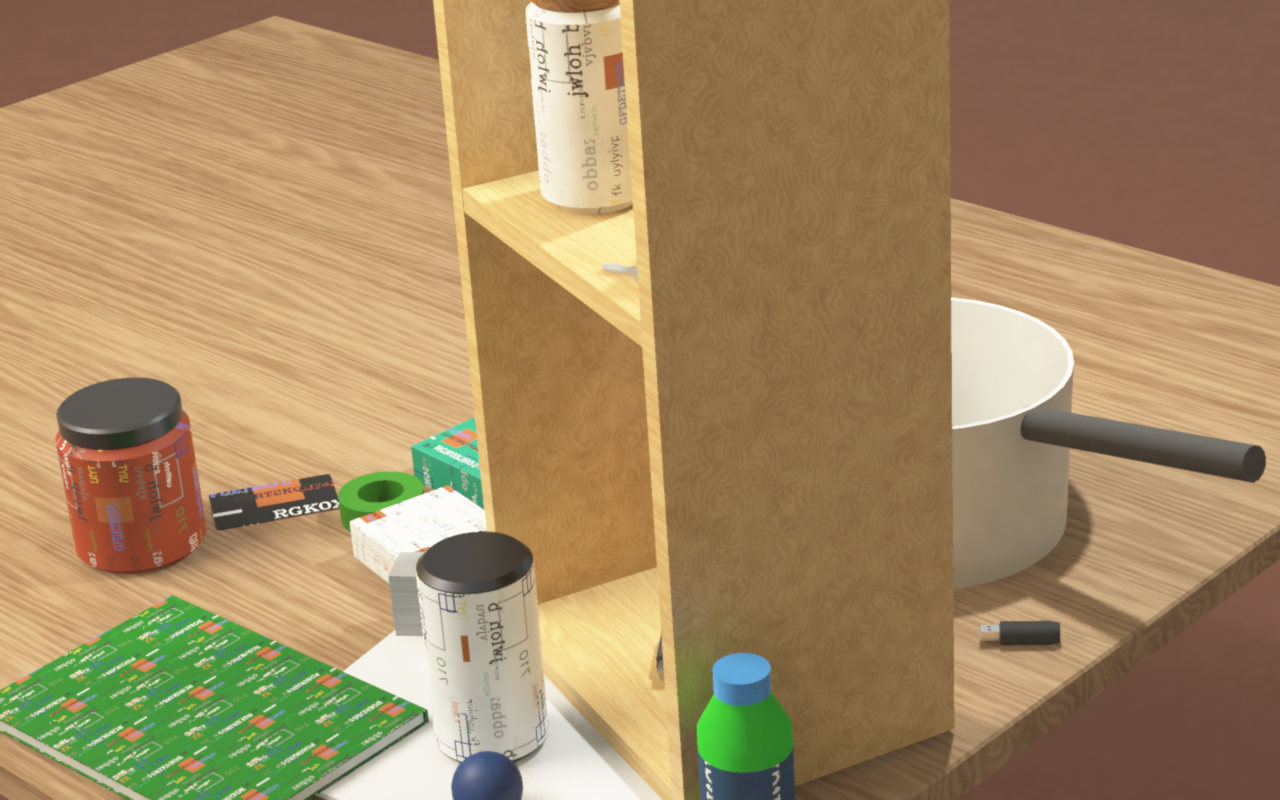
<question>Okay, how far behind pixel (632, 98) does pixel (186, 457) sit?</question>
<answer>~0.46 metres.</answer>
<question>What's the distance from my viewpoint to the can at (483, 645)?</question>
<answer>~1.41 metres.</answer>
<question>For this image, determine the depth of the bottle at (745, 735).</question>
<answer>~1.31 metres.</answer>
<question>the depth at the jar at (130, 475)?</question>
<answer>~1.64 metres.</answer>
<question>From where the camera is, is pixel (377, 769) the more distant one compared to the card at (274, 502)? (Y/N)</question>
<answer>N.</answer>
<question>i need the depth for pixel (955, 535)</question>
<answer>~1.58 metres.</answer>
<question>What distance separates pixel (955, 535) from the can at (483, 645)?</question>
<answer>~0.34 metres.</answer>
<question>Which is the more faraway one, pixel (645, 326) or pixel (1228, 533)?</question>
<answer>Pixel (1228, 533).</answer>
